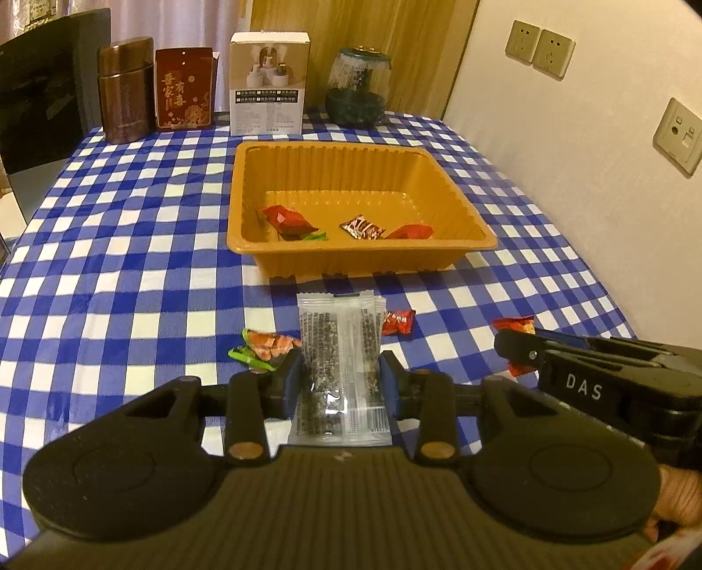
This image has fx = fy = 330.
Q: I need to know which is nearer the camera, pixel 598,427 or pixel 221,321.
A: Of pixel 598,427 and pixel 221,321, the camera is closer to pixel 598,427.
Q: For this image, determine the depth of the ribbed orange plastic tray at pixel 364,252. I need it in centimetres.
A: The ribbed orange plastic tray at pixel 364,252 lies at roughly 30.8 centimetres from the camera.
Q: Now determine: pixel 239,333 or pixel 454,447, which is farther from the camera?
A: Ranking pixel 239,333 and pixel 454,447 by depth, the farther comes out as pixel 239,333.
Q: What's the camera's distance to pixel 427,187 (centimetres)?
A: In this image, the depth of pixel 427,187 is roughly 43.0 centimetres.
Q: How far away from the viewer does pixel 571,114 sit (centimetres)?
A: In camera coordinates, pixel 571,114 has a depth of 41.6 centimetres.
